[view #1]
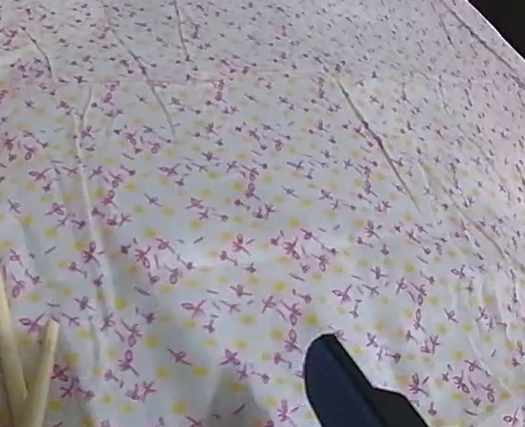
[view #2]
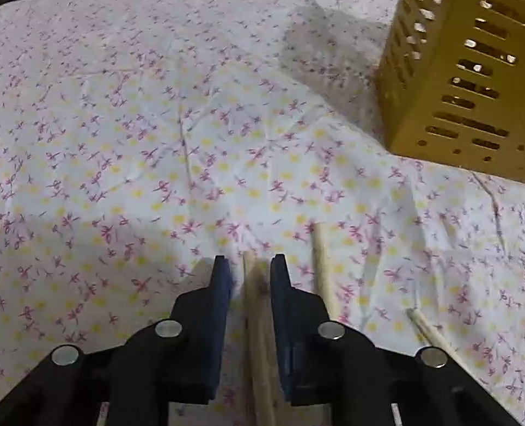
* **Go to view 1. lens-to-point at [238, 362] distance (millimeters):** 158
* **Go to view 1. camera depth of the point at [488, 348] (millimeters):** 185
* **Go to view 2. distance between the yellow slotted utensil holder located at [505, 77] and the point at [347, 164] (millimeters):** 92
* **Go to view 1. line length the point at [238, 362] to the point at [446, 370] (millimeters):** 80
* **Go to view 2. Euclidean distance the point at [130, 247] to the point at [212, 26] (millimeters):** 179
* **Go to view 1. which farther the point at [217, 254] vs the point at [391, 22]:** point at [391, 22]
